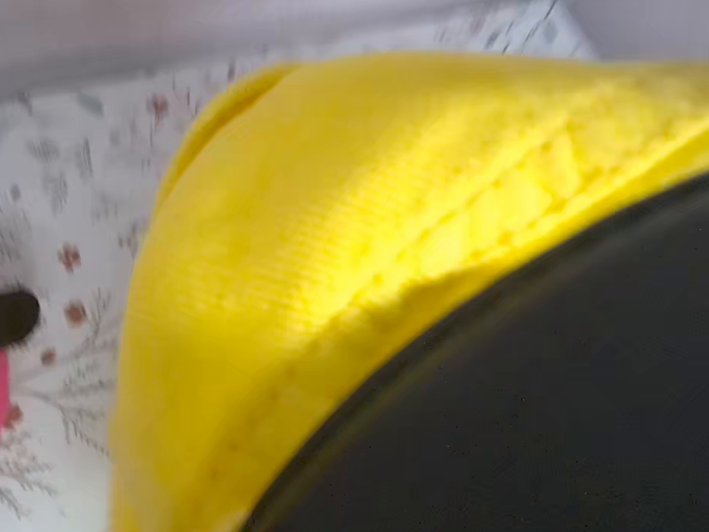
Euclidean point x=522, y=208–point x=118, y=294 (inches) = 12.0
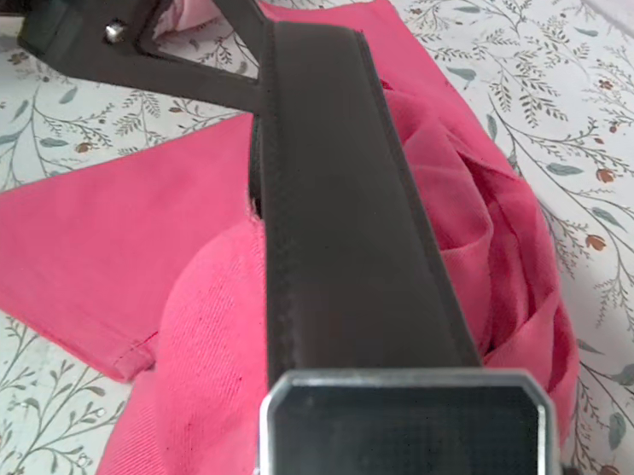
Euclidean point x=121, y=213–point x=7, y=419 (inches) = 5.6
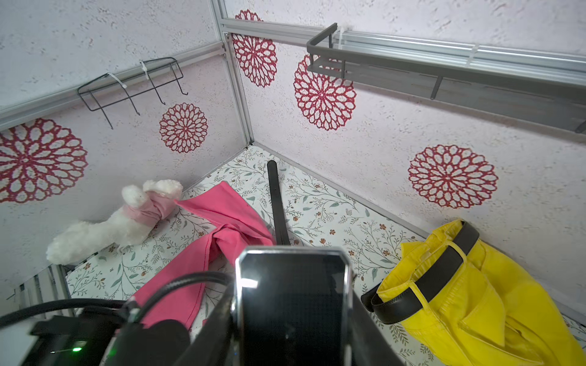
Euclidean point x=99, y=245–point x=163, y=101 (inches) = 16.3
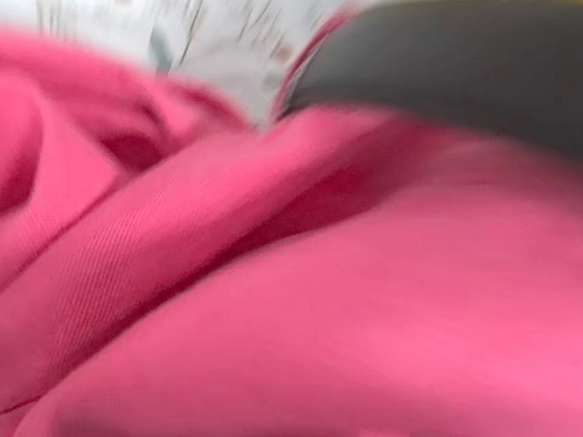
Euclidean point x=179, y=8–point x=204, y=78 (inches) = 1.7
